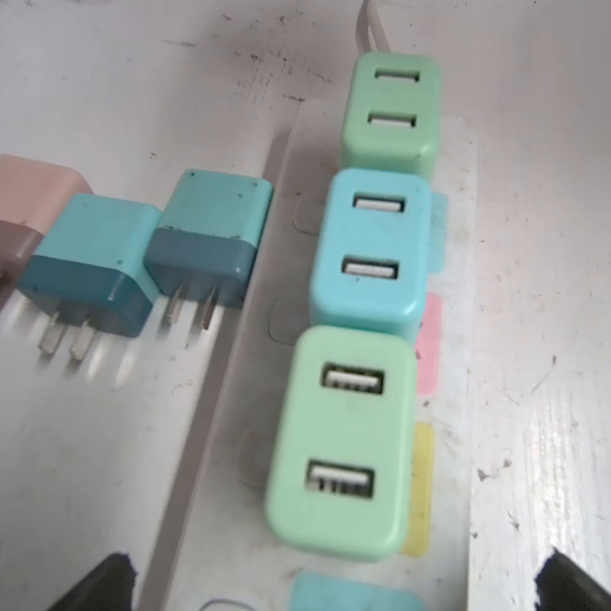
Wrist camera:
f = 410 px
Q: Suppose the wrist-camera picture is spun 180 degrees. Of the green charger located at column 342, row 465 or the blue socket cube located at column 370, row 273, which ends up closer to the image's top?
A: The green charger.
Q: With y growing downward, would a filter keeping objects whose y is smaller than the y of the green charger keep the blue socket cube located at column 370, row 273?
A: Yes.
